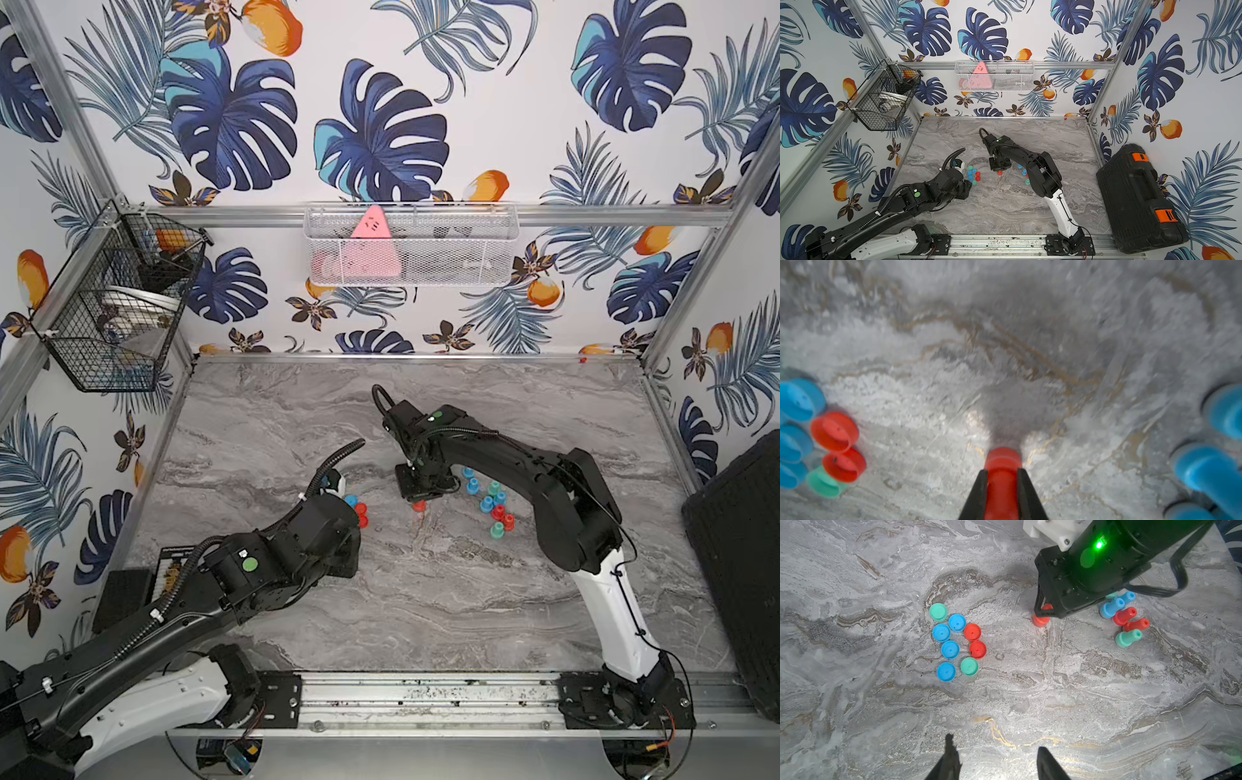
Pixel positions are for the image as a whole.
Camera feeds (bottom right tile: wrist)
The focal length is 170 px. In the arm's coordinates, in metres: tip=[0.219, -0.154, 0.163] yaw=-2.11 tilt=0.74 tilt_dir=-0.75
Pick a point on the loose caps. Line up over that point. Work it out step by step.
Loose caps: at (949, 650)
Where the gripper would land: (977, 727)
Gap right in the image ≈ -0.043 m
Gap up in the image ≈ 0.103 m
Image right, in the arm's axes = (cos(yaw), sin(yaw)) = (cos(-2.11), sin(-2.11)) = (-0.513, -0.858)
Image up, in the arm's axes = (-sin(yaw), cos(yaw)) = (0.858, -0.513)
Move = gap right × image right + gap up × image up = -0.043 × (-0.513, -0.858) + 0.103 × (0.858, -0.513) = (0.110, -0.016) m
Goal = tip + move = (0.219, -0.154) + (0.110, -0.016) = (0.329, -0.170) m
Length of the move = √(0.110² + (-0.016)²) = 0.111 m
Lined up already (within 0.02 m)? 0.111 ≥ 0.02, so no
